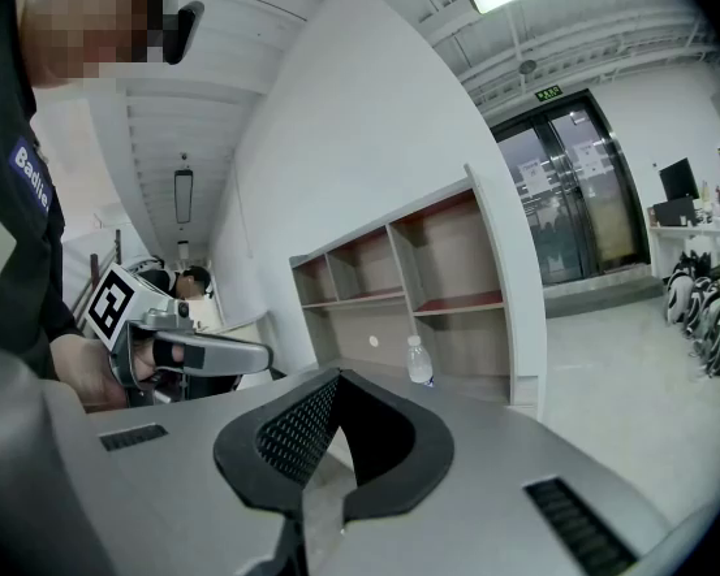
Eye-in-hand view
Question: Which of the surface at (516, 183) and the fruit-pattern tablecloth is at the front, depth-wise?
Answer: can't see any fruit-pattern tablecloth

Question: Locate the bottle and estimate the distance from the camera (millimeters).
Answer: (417, 363), 491 mm

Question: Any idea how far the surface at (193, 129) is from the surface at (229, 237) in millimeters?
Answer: 1250 mm

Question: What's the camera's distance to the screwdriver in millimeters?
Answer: screwdriver not visible

